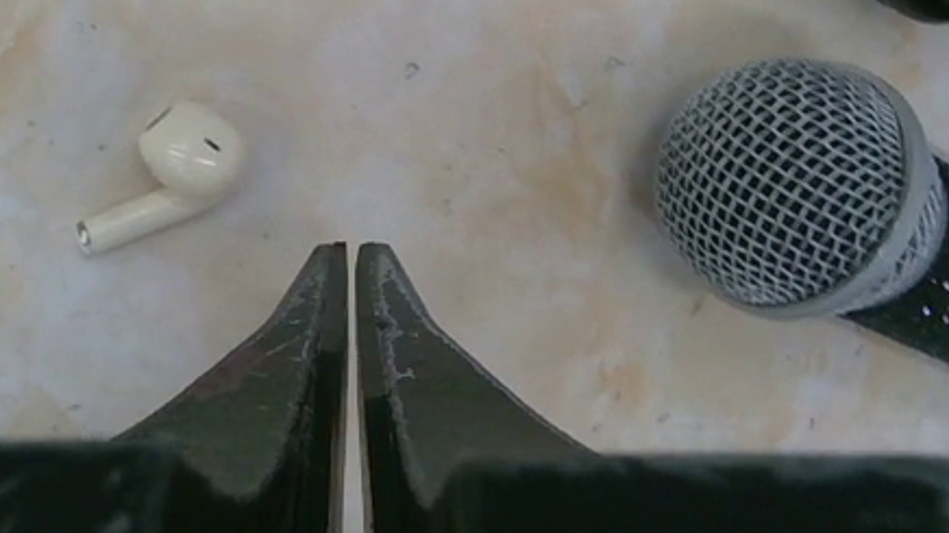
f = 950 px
From the hand's current position, the black glittery microphone is to the right.
